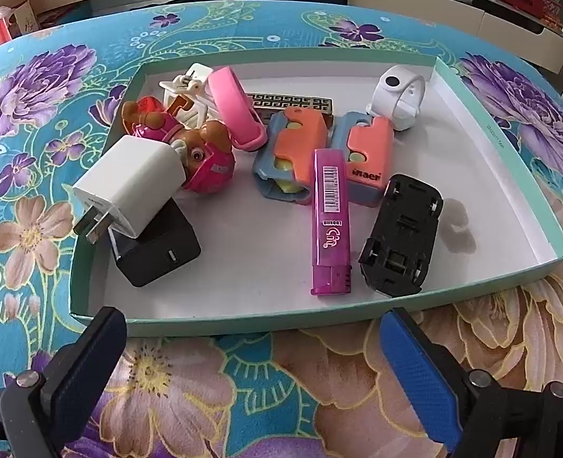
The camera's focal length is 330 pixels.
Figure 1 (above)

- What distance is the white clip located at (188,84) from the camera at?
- 7.9 in
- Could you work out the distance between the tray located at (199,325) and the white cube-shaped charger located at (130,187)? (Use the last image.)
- 2.7 in
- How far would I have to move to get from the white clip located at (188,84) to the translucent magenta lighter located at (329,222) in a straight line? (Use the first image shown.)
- 5.3 in
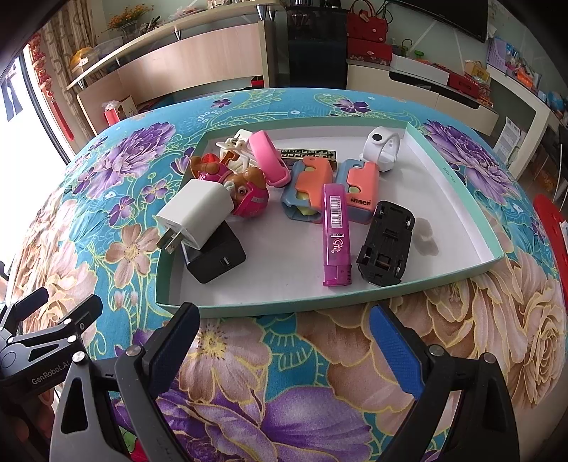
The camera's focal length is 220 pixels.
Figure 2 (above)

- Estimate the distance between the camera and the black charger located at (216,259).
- 6.1 in
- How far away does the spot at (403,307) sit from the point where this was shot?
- 5.6 in
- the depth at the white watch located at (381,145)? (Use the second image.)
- 7.1 in
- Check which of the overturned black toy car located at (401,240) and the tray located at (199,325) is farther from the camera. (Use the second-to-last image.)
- The overturned black toy car
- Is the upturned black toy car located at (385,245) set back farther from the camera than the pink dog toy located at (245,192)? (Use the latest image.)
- No
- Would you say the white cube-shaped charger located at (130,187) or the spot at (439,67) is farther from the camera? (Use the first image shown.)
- The spot at (439,67)
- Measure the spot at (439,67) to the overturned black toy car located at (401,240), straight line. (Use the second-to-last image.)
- 8.9 in
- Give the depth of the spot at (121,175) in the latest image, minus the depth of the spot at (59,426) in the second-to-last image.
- 8.4 in
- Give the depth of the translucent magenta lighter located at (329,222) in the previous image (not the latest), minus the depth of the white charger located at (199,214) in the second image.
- 1.3 in
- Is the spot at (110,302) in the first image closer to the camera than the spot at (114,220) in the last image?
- Yes
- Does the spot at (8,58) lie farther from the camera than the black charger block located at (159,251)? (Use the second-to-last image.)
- Yes
